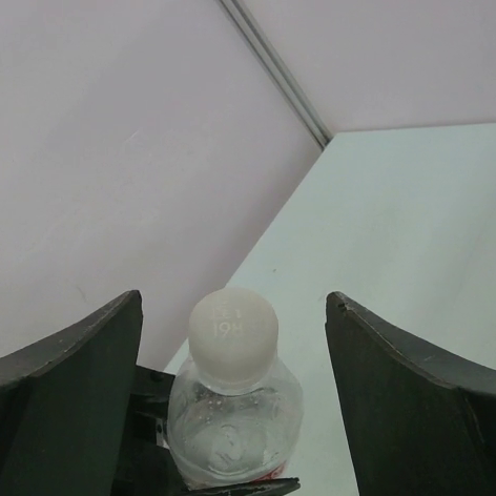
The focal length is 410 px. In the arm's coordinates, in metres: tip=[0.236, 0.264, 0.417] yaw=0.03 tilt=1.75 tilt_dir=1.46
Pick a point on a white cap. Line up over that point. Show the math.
White cap: pixel (232, 323)
Where the gripper would land: (242, 309)
Offset right in the picture ≈ -0.005 m
Offset up in the picture ≈ -0.003 m
Picture right, in the arm's axes = (cos(yaw), sin(yaw)) = (cos(0.03), sin(0.03)) = (1.000, 0.030)
Picture up, in the arm's axes = (-sin(yaw), cos(yaw)) = (-0.030, 1.000)
Move = offset right × picture right + offset up × picture up = -0.005 × (1.000, 0.030) + (-0.003) × (-0.030, 1.000) = (-0.005, -0.003) m
Target = tip + move = (0.236, 0.264) + (-0.005, -0.003) = (0.231, 0.261) m
Length of the move = √((-0.005)² + (-0.003)²) = 0.006 m
Lined up already (within 0.02 m)? 0.006 < 0.02, so yes
